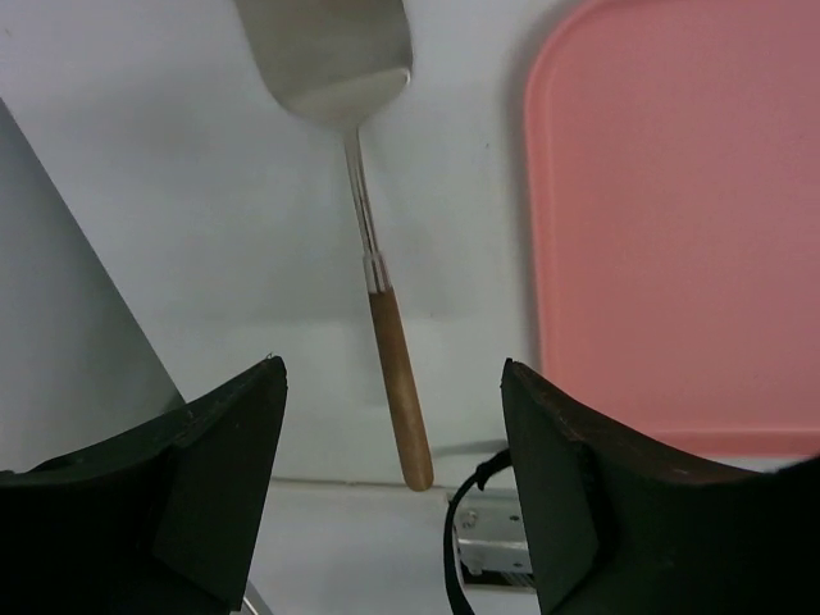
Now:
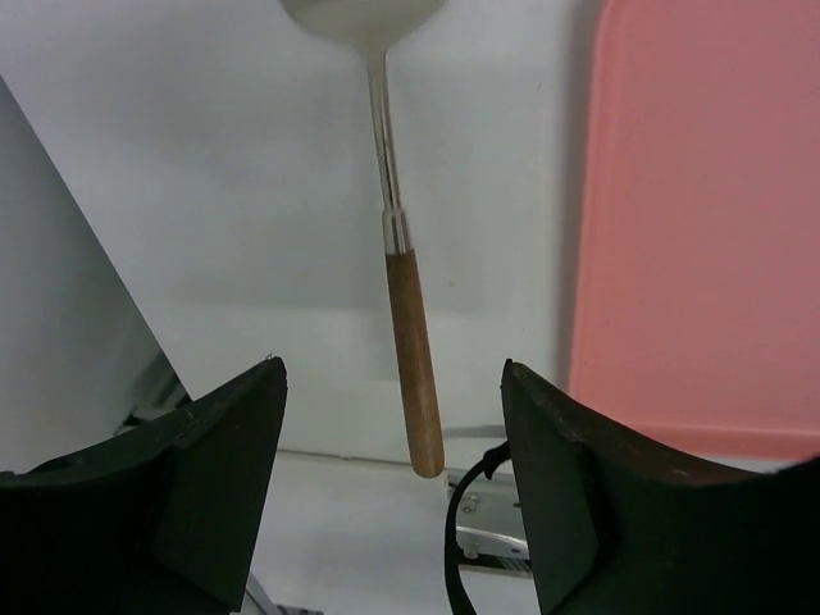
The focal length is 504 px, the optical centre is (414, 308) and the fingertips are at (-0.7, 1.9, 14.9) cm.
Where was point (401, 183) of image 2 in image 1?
[377, 230]
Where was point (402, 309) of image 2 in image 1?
[386, 341]
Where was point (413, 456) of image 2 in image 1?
[405, 472]
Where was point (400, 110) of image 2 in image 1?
[373, 170]
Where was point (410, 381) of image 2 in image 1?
[397, 402]
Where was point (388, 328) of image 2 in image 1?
[374, 356]
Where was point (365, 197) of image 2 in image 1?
[346, 238]
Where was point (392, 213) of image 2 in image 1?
[372, 257]
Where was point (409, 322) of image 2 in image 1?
[393, 352]
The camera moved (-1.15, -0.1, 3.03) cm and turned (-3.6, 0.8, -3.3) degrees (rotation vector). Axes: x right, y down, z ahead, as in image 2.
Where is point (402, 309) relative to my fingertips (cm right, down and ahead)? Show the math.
In image 1: (386, 341)
Lens distortion: small
With the camera's turn undone = (386, 341) rotated by (3.6, -0.8, 3.3) degrees = (378, 307)
Shift in x = 378 - 402 = -24 px
Pixels from centre = 378 - 414 = -36 px
Depth = (focal length × move right - pixels from centre × move ahead) / shift = (504 × (-1.15) - (-36) × 3.03) / (-24) = (-579.6 - (-109.08)) / (-24) = -470.52 / (-24) = 19.6 cm
Right of the camera = (x - centre x) × depth / focal length = (402 - 414) × 19.6 / 504 = -0.5 cm
Down from the camera = (y - centre y) × depth / focal length = (309 - 308) × 19.6 / 504 = 0.0 cm
From the fingertips = (right, down, depth) - fingertips = (-0.5, 0.0, 19.6) - (-0.7, 1.9, 14.9) = (0.2, -1.9, 4.7) cm
If I closed now, would that point be between the fingertips? no
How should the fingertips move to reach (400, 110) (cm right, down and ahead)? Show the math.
In image 1: (373, 170)
Lens distortion: small
With the camera's turn undone = (373, 170) rotated by (3.6, -0.8, 3.3) degrees = (374, 133)
Shift in x = 374 - 400 = -26 px
Pixels from centre = 374 - 414 = -40 px
Depth = (focal length × move right - pixels from centre × move ahead) / shift = (504 × (-1.15) - (-40) × 3.03) / (-26) = (-579.6 - (-121.2)) / (-26) = -458.4 / (-26) = 17.6 cm
Right of the camera = (x - centre x) × depth / focal length = (400 - 414) × 17.6 / 504 = -0.5 cm
Down from the camera = (y - centre y) × depth / focal length = (110 - 308) × 17.6 / 504 = -6.9 cm
From the fingertips = (right, down, depth) - fingertips = (-0.5, -6.9, 17.6) - (-0.7, 1.9, 14.9) = (0.2, -8.8, 2.7) cm
If I closed now, would that point be between the fingertips? no
